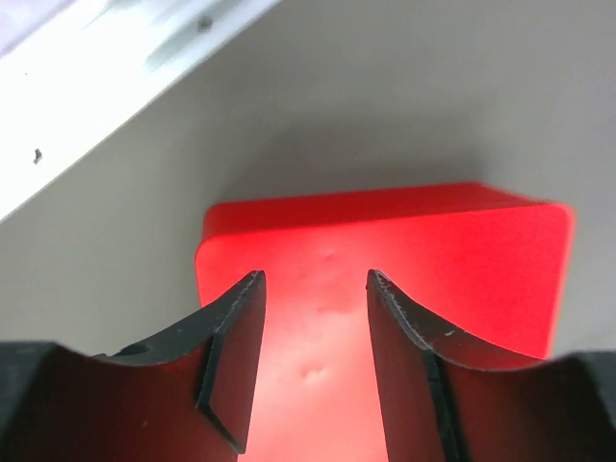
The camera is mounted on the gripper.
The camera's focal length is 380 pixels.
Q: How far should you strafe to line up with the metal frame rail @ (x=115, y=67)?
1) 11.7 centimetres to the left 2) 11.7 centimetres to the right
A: 1
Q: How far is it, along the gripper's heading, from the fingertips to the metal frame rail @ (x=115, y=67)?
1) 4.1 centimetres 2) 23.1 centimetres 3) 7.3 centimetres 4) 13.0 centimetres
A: 4
